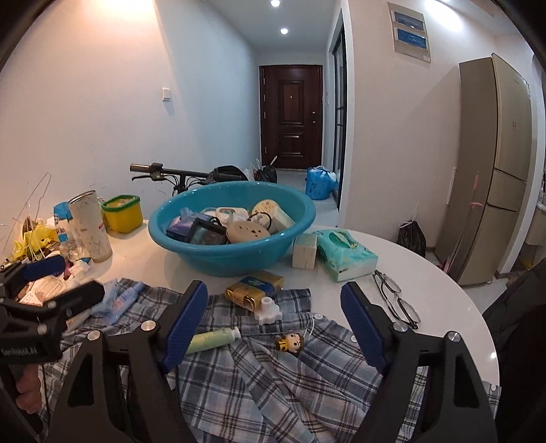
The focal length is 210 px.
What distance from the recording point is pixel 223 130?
7.053 feet

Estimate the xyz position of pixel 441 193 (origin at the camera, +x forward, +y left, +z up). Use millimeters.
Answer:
(1308, -1413, 286)

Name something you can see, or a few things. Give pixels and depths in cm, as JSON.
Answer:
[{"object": "green tube", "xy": [212, 339], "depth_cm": 23.7}, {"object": "light blue tube", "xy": [125, 300], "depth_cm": 28.3}, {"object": "yellow tub", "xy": [123, 213], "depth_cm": 48.8}, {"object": "white box", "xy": [304, 252], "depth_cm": 37.7}, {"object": "plaid shirt", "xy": [273, 382], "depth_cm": 19.7}, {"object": "gold-blue pack", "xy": [254, 288], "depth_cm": 29.9}]

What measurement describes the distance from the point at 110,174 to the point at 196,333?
3.244ft

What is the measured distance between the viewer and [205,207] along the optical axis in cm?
54.3

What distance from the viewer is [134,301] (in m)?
0.295

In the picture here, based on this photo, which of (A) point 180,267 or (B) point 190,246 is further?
(A) point 180,267

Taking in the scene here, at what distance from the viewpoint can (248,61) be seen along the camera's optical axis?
2566 millimetres

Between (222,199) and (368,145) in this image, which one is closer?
(222,199)

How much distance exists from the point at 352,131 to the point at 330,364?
4.802ft

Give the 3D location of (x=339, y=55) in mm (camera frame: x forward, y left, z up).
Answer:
(1913, -871, 2218)

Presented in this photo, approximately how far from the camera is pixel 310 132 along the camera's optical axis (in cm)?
372.0

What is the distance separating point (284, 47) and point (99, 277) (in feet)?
13.601

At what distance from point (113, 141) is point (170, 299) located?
0.970 m

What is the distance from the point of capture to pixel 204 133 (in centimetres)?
173.9

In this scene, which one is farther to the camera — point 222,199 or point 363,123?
point 363,123

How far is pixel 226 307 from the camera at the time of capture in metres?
0.303

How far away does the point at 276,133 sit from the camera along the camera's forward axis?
3.827m
